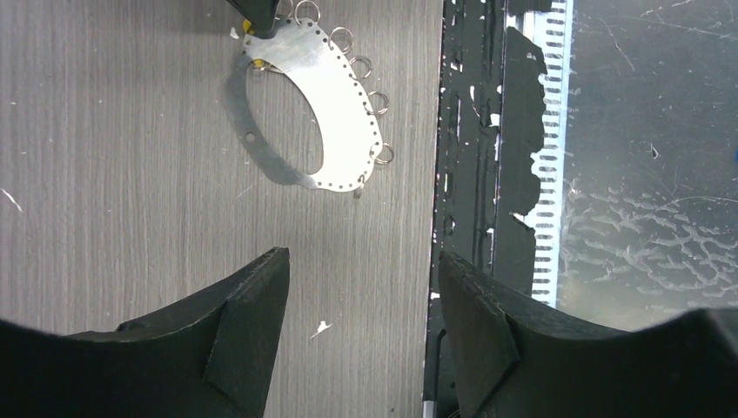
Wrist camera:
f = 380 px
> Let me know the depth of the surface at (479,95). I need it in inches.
Roughly 14.1 inches from the viewpoint.
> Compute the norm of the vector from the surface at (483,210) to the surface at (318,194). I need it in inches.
6.2 inches or so.
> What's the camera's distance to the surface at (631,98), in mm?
Close to 371 millimeters.
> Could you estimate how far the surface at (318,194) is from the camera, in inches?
It's 13.7 inches away.
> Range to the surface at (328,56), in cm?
The camera is 34.5 centimeters from the surface at (328,56).
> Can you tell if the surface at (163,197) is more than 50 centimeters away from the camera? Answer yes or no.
no
